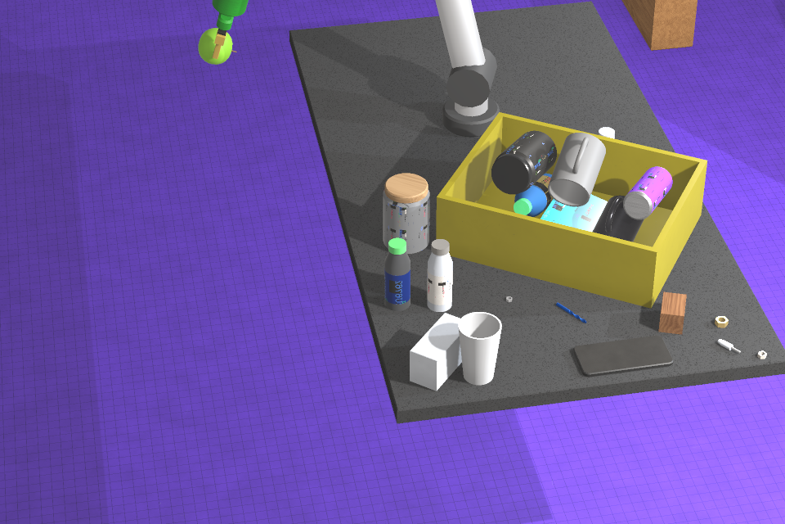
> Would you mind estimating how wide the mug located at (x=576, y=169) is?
0.08 m
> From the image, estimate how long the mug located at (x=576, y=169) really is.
0.14 m
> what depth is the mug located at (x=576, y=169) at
3.27 m
